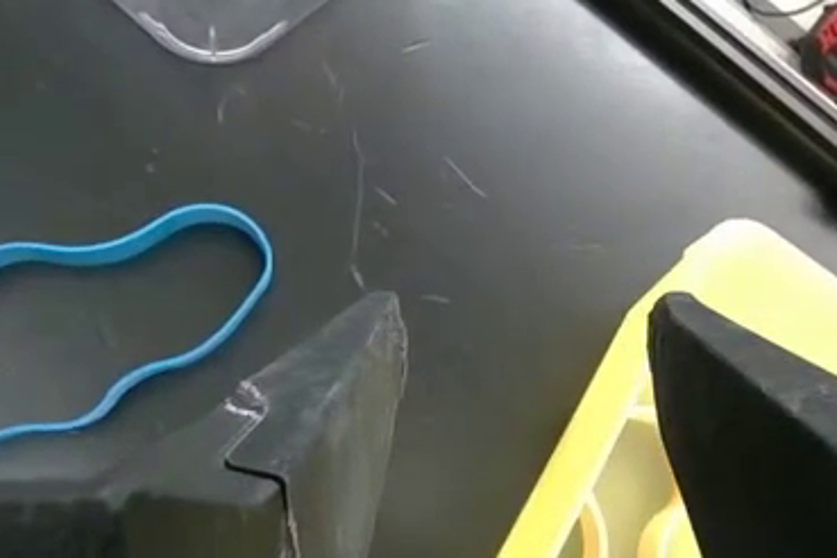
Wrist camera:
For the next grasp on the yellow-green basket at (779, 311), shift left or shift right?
Right
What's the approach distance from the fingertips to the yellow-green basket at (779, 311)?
Around 13.6 cm
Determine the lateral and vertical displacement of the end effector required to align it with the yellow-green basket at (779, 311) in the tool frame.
Right 10.0 cm, then down 7.0 cm
